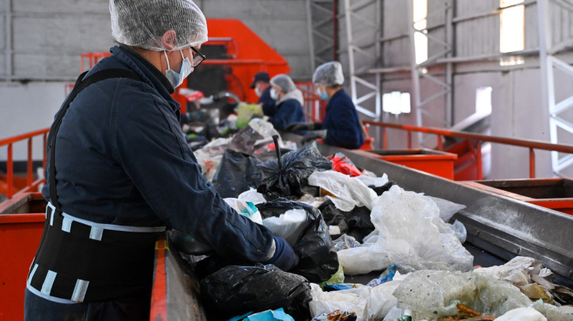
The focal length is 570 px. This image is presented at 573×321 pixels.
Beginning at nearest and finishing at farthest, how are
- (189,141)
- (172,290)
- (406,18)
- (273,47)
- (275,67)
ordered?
(172,290)
(189,141)
(275,67)
(406,18)
(273,47)

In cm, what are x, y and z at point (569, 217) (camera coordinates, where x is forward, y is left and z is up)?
(220, -109, -22)

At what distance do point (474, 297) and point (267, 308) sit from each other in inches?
23.4

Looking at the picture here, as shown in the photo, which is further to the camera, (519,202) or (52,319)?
(519,202)

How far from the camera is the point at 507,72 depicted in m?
8.30

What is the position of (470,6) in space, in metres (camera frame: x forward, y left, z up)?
(9.45, -3.05, 2.55)

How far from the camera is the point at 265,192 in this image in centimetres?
293

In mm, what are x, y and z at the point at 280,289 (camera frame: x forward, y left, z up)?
(1675, 19, -379)

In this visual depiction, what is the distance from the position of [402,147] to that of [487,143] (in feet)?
9.22

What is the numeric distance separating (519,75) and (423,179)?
5.34 m

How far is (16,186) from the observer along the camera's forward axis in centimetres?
1301

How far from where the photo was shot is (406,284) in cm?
161

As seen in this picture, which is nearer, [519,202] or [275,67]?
[519,202]

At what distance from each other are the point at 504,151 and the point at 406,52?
185 inches

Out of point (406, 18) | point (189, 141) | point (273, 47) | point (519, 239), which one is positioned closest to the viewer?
point (519, 239)

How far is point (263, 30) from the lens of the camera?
55.1 ft

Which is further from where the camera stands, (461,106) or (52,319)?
(461,106)

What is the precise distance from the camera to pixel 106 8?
15922mm

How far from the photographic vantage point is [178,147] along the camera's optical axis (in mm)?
1579

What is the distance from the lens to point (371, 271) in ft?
7.72

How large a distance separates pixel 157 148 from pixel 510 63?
25.4 feet

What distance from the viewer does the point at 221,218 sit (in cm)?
163

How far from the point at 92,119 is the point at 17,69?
15.7 metres
